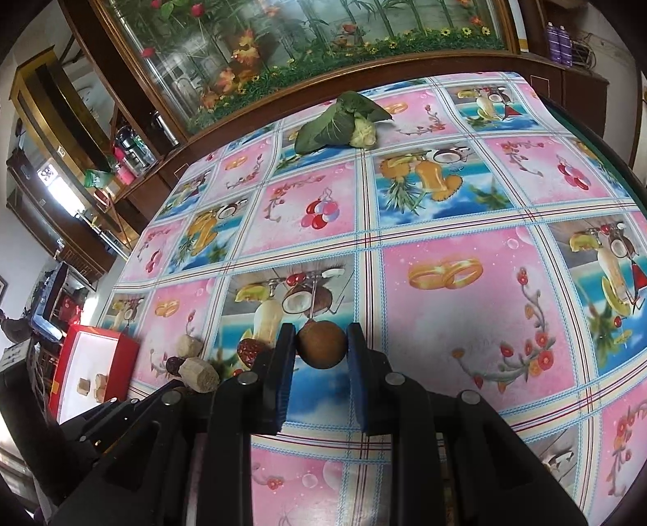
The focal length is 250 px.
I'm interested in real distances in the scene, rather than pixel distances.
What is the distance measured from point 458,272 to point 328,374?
11.0cm

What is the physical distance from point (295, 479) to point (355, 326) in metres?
0.104

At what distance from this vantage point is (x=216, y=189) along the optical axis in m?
0.402

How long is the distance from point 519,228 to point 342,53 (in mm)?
1141

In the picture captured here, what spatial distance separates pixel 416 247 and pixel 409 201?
0.178 feet

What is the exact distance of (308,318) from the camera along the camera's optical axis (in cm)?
17.9

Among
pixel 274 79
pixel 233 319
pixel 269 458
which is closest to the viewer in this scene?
pixel 269 458

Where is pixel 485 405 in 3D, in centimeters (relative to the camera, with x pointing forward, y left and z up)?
(5.8, -5.1, -4.5)

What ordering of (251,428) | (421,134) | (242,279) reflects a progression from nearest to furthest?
(251,428)
(242,279)
(421,134)

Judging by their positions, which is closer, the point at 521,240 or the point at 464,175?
the point at 521,240

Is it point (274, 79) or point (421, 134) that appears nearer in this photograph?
point (421, 134)

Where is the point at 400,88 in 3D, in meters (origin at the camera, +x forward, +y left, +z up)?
(0.333, -0.128, 0.291)

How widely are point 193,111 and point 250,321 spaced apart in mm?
1429

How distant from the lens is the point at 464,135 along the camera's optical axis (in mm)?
251

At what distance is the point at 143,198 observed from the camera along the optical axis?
1296 mm

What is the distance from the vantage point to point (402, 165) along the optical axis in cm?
25.1

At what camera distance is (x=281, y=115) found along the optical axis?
103.8cm

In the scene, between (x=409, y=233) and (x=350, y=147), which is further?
(x=350, y=147)

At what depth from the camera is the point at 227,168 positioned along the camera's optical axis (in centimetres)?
43.4

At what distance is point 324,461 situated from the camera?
4.44 inches

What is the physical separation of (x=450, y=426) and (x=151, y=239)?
499 mm

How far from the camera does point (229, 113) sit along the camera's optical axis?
1.068 meters

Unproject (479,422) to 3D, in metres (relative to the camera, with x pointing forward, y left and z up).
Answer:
(0.052, -0.046, -0.046)
